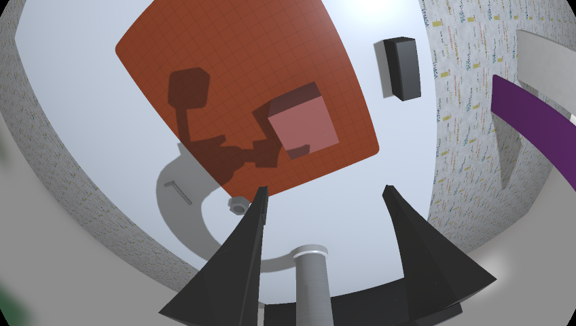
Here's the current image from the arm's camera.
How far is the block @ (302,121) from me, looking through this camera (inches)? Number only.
7.8
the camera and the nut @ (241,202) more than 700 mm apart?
No
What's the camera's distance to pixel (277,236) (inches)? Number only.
16.7
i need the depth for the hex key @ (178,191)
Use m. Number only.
0.333
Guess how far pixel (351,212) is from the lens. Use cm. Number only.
37.4
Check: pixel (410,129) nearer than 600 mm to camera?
Yes
